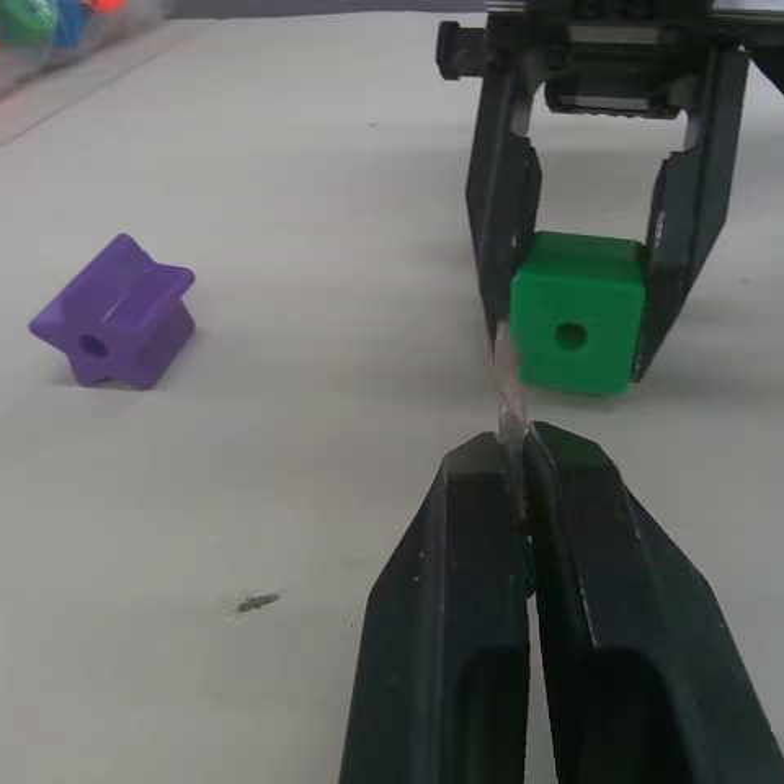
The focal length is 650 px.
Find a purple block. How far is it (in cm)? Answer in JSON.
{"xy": [121, 325], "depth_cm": 15.8}
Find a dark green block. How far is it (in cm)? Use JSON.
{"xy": [579, 286], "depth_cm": 13.8}
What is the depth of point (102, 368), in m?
0.169
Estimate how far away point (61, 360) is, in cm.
18.9
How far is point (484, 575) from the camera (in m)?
0.064
